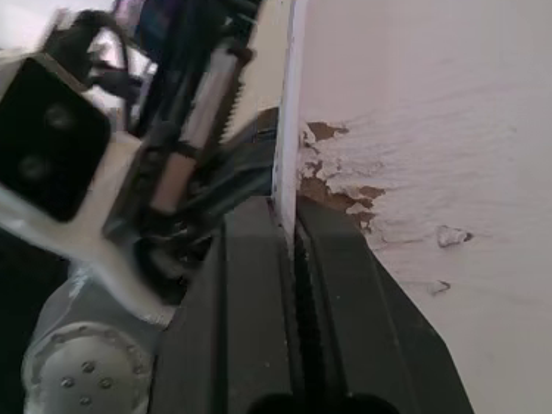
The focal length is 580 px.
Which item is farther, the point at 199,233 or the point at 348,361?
the point at 199,233

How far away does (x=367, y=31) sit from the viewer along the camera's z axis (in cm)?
13.1

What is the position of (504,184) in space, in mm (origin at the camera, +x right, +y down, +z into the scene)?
(51, -5, 134)

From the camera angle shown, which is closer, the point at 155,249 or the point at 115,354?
the point at 155,249

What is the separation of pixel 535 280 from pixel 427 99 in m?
0.046

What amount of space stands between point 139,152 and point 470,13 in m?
0.099

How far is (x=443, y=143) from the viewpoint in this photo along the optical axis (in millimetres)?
131

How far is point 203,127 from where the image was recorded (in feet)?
0.574

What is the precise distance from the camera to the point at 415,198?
128 mm

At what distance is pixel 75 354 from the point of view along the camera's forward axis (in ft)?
0.800

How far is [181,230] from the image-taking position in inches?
6.78

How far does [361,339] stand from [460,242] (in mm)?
70

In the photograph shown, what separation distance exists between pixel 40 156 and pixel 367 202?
0.094 m

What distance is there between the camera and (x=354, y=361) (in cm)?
6.5

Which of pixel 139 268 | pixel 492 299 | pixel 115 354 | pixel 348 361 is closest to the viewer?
pixel 348 361

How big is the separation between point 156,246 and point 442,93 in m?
0.092

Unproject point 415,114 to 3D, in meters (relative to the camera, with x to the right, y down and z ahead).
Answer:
(0.031, -0.021, 0.131)

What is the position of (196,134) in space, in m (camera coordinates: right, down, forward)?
(-0.024, -0.022, 0.173)

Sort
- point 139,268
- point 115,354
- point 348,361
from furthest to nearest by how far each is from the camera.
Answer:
point 115,354 → point 139,268 → point 348,361

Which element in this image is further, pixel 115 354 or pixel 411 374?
pixel 115 354

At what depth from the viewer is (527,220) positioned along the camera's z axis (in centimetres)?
13.5

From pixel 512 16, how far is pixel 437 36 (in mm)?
23

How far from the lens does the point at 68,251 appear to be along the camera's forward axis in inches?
6.72
